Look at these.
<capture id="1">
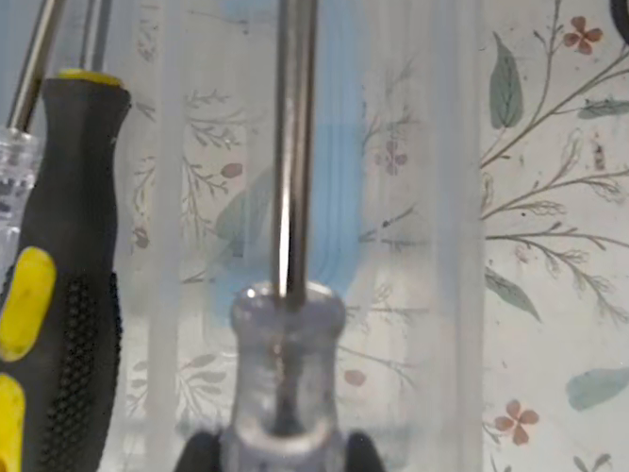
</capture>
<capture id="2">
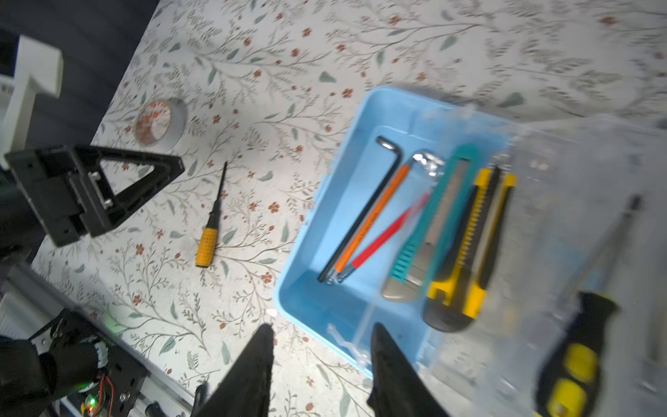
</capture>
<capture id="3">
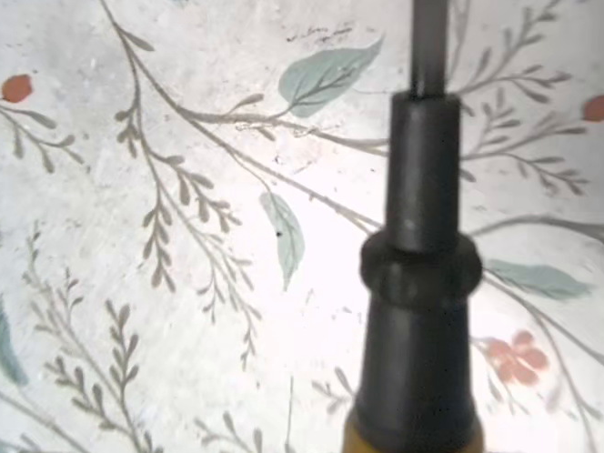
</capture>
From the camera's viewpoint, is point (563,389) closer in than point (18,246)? yes
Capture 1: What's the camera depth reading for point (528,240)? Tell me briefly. Depth: 25.4 centimeters.
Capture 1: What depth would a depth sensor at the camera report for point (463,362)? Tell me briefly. Roughly 25.7 centimeters.
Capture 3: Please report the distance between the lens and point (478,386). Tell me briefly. About 17.0 centimeters.
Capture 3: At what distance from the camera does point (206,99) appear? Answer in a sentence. Point (206,99) sits about 17.8 centimeters away.
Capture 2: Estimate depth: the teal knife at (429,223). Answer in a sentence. I'd say 21.8 centimeters.
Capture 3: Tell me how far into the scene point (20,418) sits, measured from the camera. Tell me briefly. About 22.9 centimeters.
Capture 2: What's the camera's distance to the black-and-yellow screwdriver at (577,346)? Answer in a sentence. That's 14.4 centimeters.
